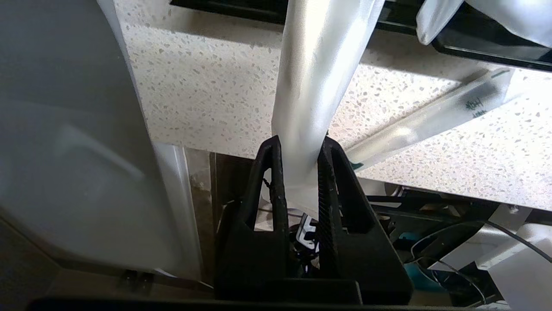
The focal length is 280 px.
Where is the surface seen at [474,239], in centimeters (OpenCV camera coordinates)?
(27.7, 11.2, 39.3)

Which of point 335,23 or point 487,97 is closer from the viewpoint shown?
point 335,23

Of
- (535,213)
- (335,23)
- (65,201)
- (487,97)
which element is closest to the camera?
(335,23)

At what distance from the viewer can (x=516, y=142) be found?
243 mm

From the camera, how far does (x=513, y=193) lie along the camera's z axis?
0.962ft

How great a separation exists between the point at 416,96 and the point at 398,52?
0.139 ft

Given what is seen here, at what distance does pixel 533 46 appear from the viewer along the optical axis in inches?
5.56

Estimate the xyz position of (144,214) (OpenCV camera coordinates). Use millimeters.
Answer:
(-364, 155, 799)

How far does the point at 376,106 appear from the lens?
0.746ft

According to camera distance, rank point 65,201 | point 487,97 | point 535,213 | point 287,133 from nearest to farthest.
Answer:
point 287,133
point 487,97
point 535,213
point 65,201

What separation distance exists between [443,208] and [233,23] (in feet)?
1.153

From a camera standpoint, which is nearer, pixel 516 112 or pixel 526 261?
pixel 516 112

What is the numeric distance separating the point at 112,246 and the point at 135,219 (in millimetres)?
239

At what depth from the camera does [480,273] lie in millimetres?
481

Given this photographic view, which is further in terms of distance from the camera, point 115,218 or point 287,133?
point 115,218

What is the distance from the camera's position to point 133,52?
21.3 centimetres

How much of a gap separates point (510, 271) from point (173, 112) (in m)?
0.534

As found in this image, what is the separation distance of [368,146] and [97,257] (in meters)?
1.135

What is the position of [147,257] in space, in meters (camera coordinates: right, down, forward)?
(-0.447, 0.344, 0.999)

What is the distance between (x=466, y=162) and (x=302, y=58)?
0.234 meters

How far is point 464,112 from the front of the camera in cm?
20.6

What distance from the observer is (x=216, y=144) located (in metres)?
0.279

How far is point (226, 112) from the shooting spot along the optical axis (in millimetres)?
247
